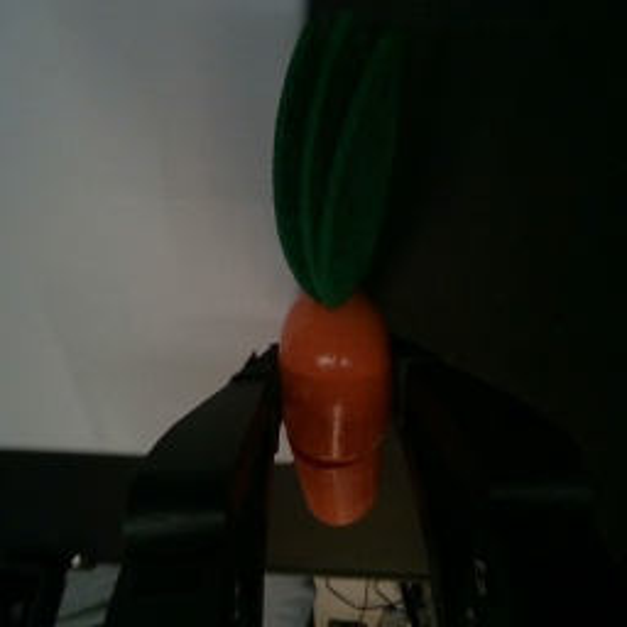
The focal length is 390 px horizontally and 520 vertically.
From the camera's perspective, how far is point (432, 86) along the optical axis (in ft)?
0.346

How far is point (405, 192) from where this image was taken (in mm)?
119

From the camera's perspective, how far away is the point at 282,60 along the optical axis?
0.333ft

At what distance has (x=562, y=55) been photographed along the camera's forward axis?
100mm

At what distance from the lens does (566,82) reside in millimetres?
102

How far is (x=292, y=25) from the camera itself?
98 mm
